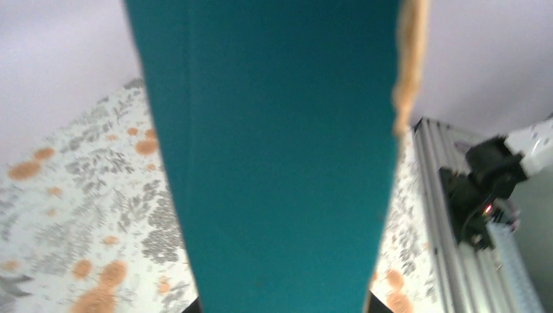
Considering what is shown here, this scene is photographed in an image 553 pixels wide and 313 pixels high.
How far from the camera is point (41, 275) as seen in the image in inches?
13.53

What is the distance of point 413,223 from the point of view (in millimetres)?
521

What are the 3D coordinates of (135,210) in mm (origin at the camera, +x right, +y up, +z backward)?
(-218, -85, -430)

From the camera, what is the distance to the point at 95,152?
49.6 cm

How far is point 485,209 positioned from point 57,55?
0.82 meters

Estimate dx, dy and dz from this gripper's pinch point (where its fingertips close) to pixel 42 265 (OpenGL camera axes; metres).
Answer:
(-0.297, -0.104, -0.256)

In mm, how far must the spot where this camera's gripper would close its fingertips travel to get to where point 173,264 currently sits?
342

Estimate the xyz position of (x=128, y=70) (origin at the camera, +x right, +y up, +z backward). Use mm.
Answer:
(-348, 198, -655)

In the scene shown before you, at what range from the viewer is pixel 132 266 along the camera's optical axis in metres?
0.37

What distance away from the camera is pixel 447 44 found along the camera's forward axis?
26.69 inches

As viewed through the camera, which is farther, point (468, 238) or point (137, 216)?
point (468, 238)

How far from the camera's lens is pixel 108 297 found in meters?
0.34

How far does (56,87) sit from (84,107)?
8.0 cm

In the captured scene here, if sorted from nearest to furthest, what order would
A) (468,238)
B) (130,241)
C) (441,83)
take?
1. (130,241)
2. (468,238)
3. (441,83)

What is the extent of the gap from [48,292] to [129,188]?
0.17 metres

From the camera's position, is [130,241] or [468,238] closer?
[130,241]

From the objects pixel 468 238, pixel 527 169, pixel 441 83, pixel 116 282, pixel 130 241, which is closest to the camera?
pixel 116 282

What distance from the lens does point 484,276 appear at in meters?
0.46

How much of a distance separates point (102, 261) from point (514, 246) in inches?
27.28

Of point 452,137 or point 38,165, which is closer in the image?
point 38,165

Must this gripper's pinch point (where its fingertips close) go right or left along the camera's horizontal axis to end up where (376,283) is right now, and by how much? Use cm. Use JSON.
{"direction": "right", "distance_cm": 14.7}

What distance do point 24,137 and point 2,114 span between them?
0.06 metres

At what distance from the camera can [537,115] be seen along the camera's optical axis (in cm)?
73.2

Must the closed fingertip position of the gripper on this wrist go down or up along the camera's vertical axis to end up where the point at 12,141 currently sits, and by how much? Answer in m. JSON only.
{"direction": "up", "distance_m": 0.057}

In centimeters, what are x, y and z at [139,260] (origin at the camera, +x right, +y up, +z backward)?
(-18.7, -14.2, -37.9)

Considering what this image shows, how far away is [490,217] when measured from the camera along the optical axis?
55.4cm

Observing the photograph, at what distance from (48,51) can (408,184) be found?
69.9 centimetres
